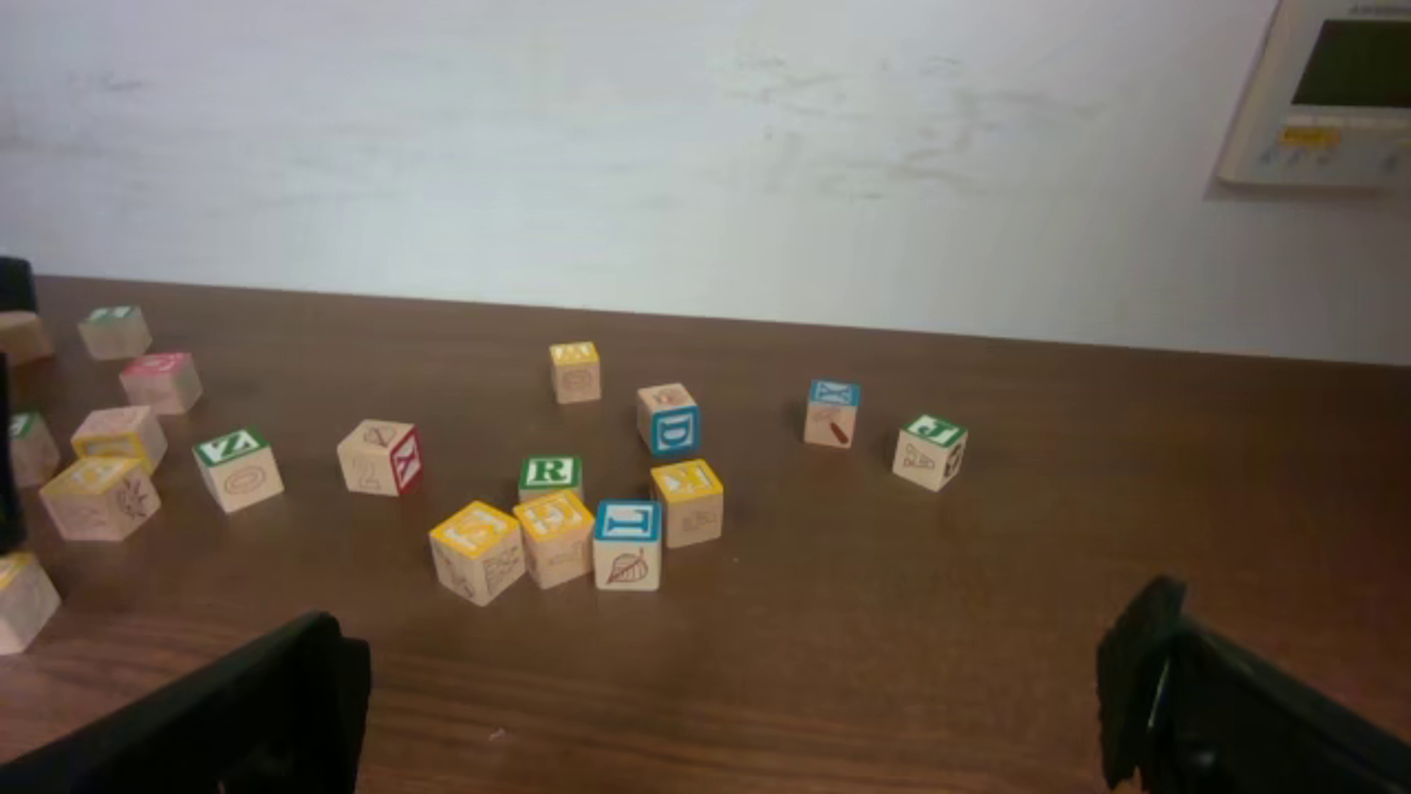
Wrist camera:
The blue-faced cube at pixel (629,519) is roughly 30 millimeters across.
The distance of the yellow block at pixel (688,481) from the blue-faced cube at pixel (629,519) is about 43 millimeters.
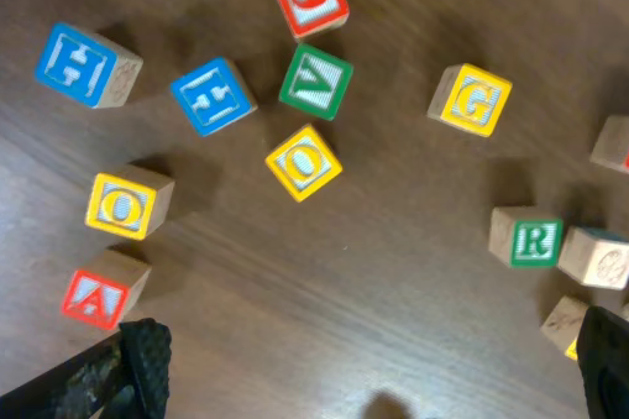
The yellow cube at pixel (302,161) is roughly 30 millimeters across.
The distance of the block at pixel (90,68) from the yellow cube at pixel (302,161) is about 110 millimeters.
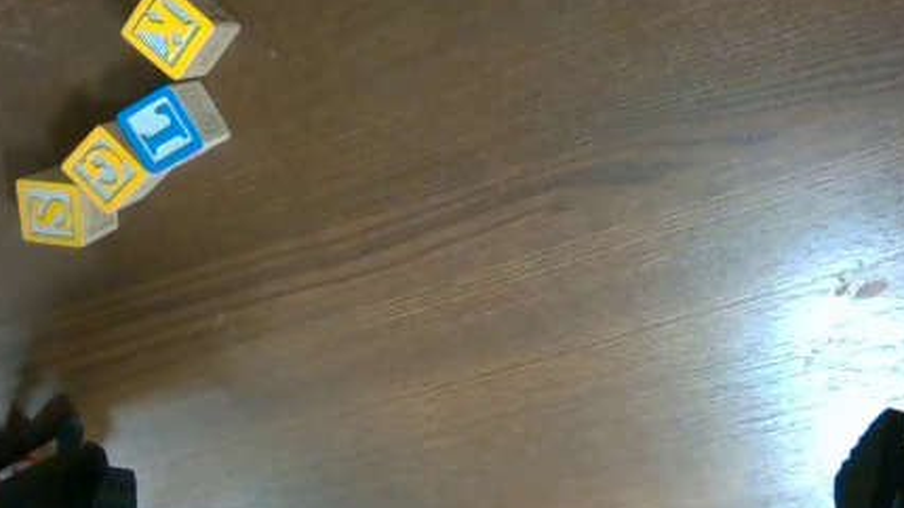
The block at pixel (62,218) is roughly 36 millimeters across.
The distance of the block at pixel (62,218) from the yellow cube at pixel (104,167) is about 35 millimeters.
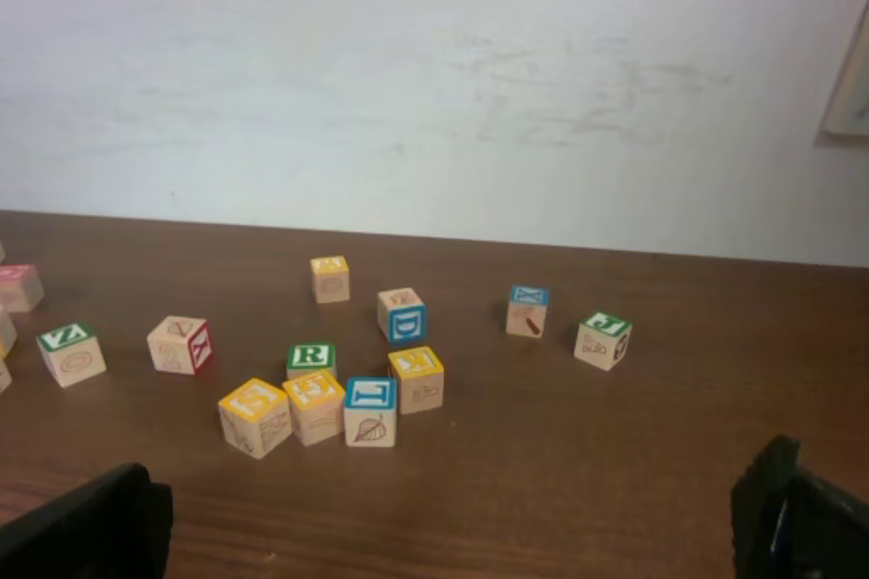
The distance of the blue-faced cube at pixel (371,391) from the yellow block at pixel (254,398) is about 71 millimeters.
